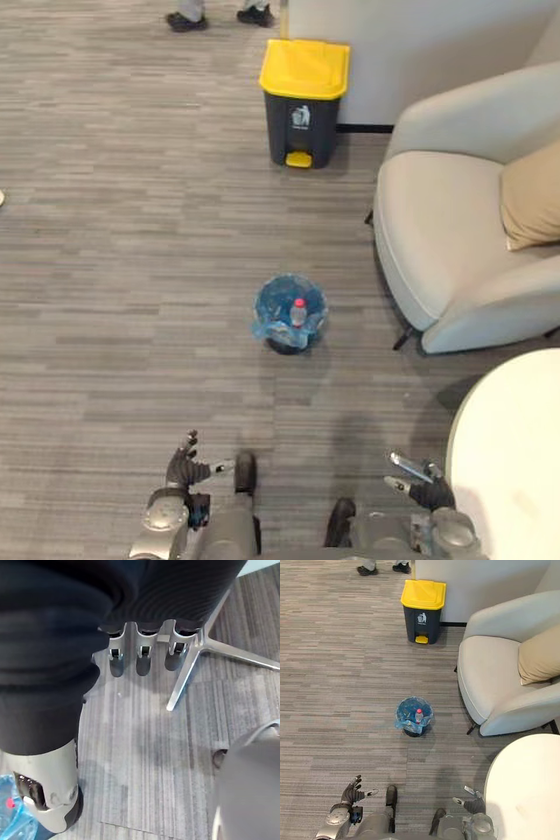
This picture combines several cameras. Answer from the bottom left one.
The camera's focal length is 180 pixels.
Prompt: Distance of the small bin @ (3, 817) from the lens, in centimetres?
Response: The z-distance from the camera to the small bin @ (3, 817) is 46.2 cm.

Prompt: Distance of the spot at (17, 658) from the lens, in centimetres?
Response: The z-distance from the camera to the spot at (17, 658) is 3.8 cm.

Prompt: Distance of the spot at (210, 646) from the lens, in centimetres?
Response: The z-distance from the camera to the spot at (210, 646) is 59.9 cm.

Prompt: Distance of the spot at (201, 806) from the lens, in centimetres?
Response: The z-distance from the camera to the spot at (201, 806) is 53.2 cm.

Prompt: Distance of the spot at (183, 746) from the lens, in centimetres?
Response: The z-distance from the camera to the spot at (183, 746) is 59.3 cm.

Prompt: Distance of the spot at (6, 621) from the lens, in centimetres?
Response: The z-distance from the camera to the spot at (6, 621) is 3.4 cm.

